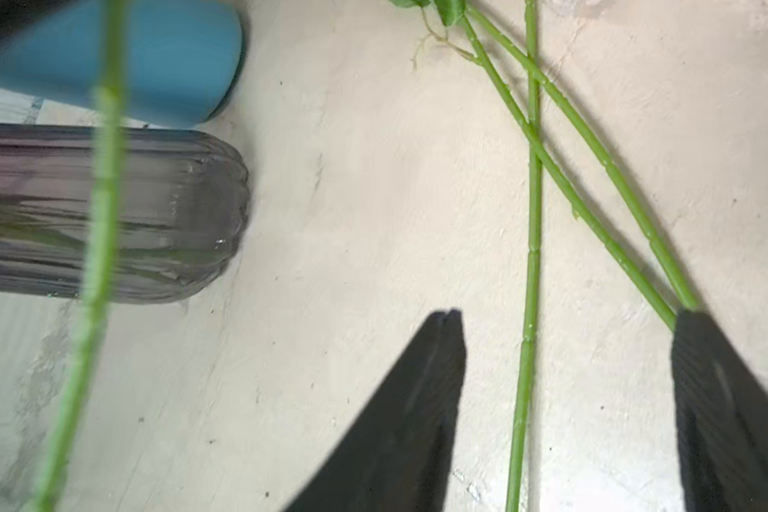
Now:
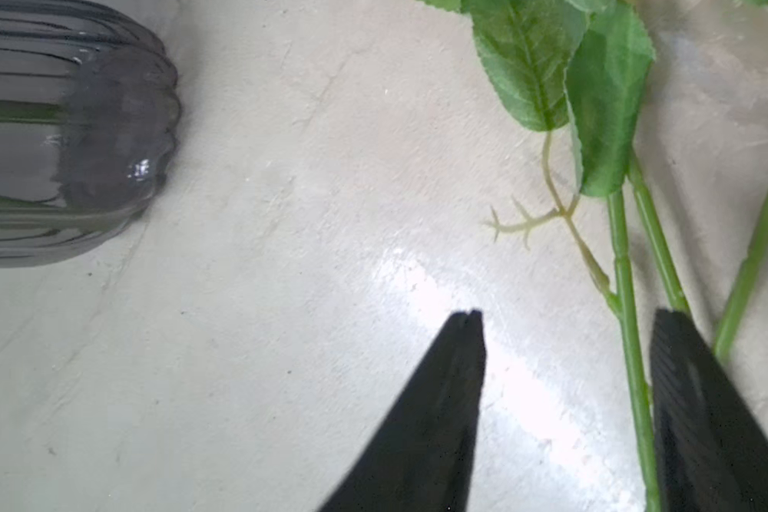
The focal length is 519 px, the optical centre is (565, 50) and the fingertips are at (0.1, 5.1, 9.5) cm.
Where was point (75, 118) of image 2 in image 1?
[183, 195]
